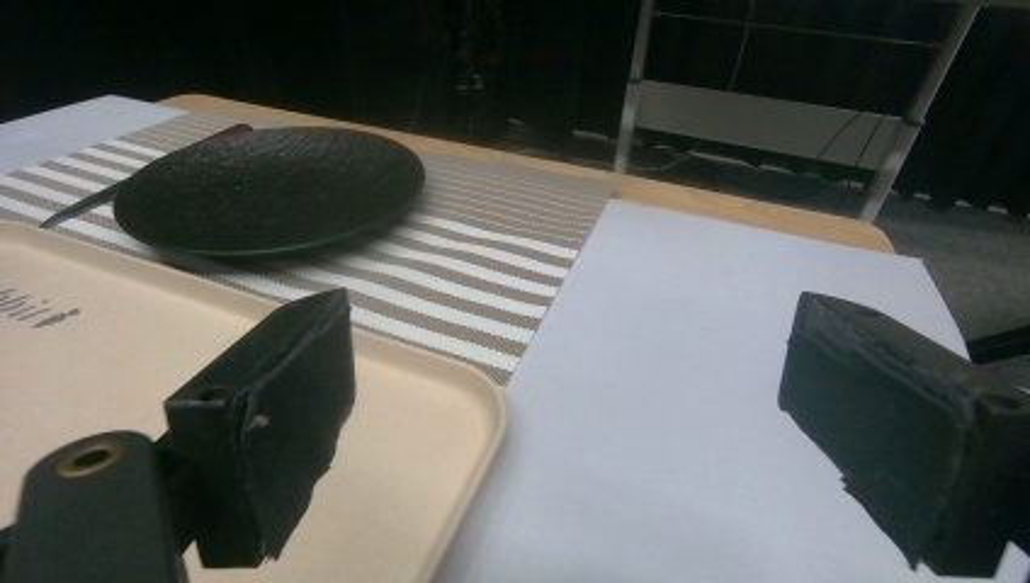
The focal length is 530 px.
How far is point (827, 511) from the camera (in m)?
0.216
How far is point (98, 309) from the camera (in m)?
0.288
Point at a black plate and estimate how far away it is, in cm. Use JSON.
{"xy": [266, 190], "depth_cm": 39.9}
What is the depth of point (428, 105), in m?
1.643
